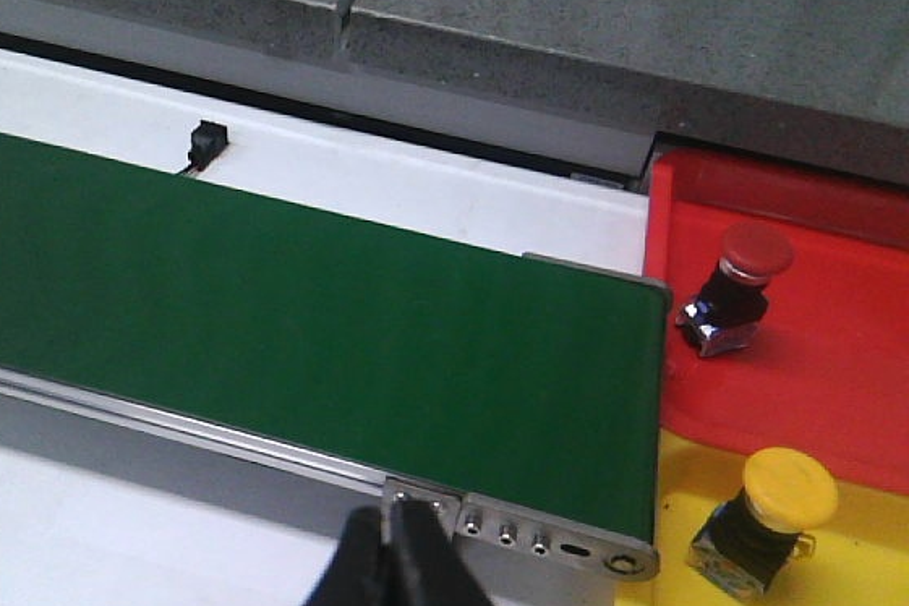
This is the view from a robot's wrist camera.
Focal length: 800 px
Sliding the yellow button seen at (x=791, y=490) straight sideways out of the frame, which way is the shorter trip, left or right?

right

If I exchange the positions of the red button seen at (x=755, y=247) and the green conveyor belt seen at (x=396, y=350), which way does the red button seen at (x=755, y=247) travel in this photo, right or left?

left

